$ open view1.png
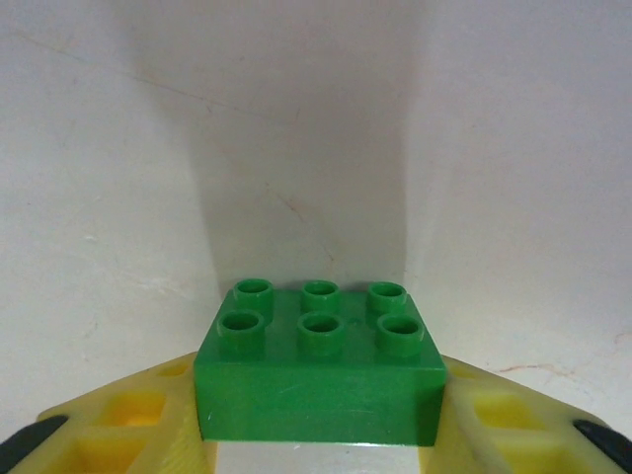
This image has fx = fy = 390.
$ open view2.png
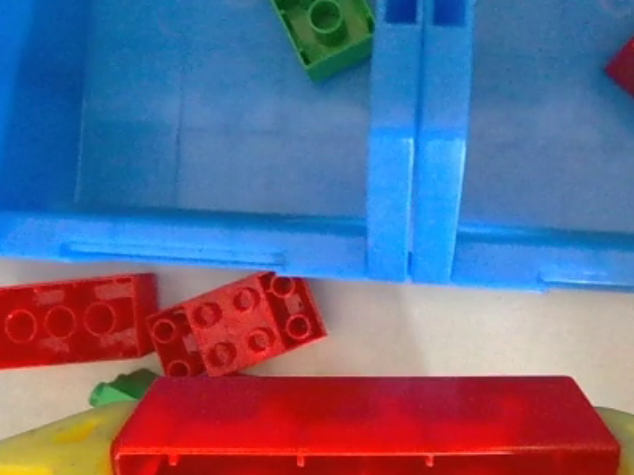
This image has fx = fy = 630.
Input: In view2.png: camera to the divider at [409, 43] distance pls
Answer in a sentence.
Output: Relative to the camera, the divider at [409, 43] sits at a depth of 137 millimetres.
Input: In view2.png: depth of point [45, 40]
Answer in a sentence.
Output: Point [45, 40] lies at roughly 238 millimetres from the camera.
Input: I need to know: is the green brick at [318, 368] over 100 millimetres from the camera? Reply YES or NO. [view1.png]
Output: NO
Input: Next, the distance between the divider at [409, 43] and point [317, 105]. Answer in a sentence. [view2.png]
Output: The divider at [409, 43] and point [317, 105] are 114 millimetres apart.
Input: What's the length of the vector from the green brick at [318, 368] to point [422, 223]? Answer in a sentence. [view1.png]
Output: From the green brick at [318, 368] to point [422, 223] it is 46 millimetres.
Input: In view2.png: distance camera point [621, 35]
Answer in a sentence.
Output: From where the picture was taken, point [621, 35] is about 233 millimetres away.
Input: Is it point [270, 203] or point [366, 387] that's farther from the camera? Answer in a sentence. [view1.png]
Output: Comparing point [270, 203] with point [366, 387], the object at greater depth is point [270, 203].
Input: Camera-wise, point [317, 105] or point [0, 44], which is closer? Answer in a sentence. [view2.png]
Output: Between point [317, 105] and point [0, 44], the lens is nearest to point [0, 44].
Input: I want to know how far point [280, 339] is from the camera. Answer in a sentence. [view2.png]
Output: Point [280, 339] sits 235 millimetres from the camera.
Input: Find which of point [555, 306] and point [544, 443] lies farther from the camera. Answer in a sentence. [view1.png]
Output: Depth comparison of point [555, 306] and point [544, 443]: the farther is point [555, 306].
